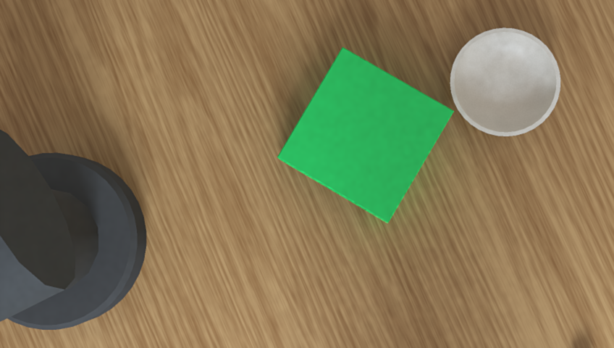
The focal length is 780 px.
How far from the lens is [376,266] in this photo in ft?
1.956

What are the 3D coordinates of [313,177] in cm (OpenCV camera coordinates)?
(0.5, 0.2, 56.9)

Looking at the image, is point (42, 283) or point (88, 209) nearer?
point (42, 283)

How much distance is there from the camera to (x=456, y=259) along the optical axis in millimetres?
593

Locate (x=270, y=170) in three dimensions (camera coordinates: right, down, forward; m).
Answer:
(-0.028, -0.003, 0.604)

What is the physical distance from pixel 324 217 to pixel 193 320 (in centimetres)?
12.8

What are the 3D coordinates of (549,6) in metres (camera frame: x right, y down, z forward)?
(0.187, -0.129, 0.600)

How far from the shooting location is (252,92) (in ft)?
1.997

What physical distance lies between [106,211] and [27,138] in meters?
0.101

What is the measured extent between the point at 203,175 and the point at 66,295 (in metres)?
0.134

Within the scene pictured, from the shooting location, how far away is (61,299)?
0.572m

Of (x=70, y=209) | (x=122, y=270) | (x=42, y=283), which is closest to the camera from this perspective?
(x=42, y=283)

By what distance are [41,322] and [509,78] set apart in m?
0.393

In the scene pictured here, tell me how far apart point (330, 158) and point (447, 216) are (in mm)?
103

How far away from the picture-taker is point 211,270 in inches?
23.72

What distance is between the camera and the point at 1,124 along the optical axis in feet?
2.027

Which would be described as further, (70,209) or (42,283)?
(70,209)

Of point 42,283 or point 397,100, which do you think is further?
point 397,100

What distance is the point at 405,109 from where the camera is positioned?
1.863ft

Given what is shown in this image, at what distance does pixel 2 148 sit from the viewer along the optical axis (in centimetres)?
42.5

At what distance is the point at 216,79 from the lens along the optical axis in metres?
0.611

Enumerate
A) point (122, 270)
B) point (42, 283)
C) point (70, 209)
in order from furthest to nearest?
point (122, 270), point (70, 209), point (42, 283)

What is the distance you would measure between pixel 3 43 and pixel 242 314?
28.6 centimetres
